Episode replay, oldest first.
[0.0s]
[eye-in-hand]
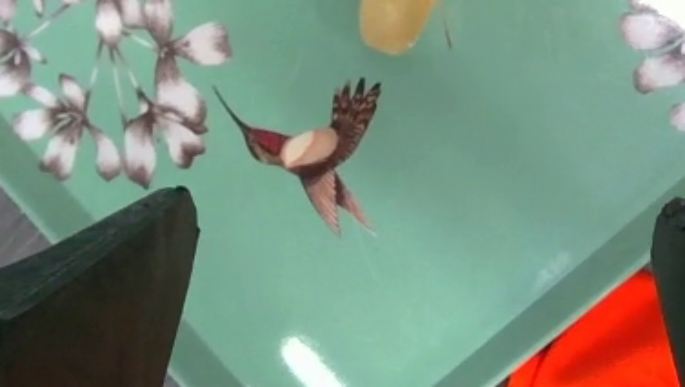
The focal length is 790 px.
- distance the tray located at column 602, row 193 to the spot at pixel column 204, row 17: 7 in
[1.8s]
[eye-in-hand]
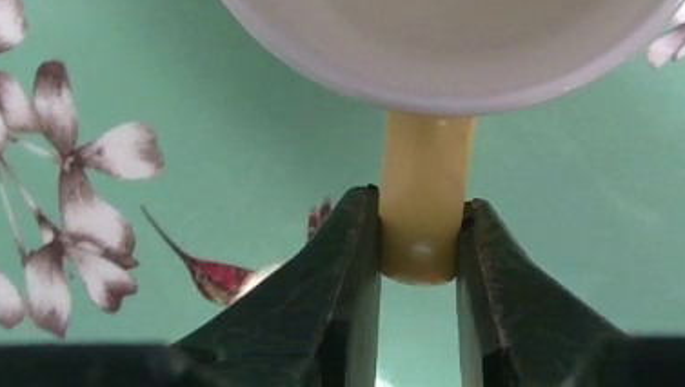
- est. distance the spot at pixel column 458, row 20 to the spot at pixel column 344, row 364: 3 in
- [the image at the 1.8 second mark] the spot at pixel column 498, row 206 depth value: 9 in
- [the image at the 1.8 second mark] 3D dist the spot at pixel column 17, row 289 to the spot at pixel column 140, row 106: 3 in
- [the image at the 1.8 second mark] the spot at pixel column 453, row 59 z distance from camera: 5 in
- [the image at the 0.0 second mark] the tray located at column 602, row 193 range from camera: 12 in
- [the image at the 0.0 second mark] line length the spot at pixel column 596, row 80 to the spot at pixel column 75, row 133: 8 in
